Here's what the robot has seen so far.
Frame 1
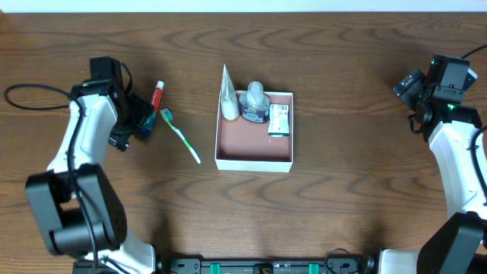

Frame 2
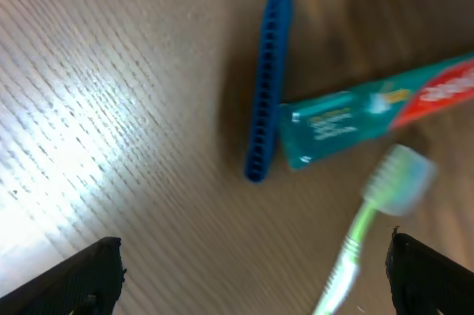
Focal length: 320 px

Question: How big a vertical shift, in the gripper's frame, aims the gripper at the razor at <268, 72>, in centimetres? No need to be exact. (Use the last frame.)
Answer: 3 centimetres up

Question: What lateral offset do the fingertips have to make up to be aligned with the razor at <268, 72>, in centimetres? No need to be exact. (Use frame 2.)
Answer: 1 centimetre right

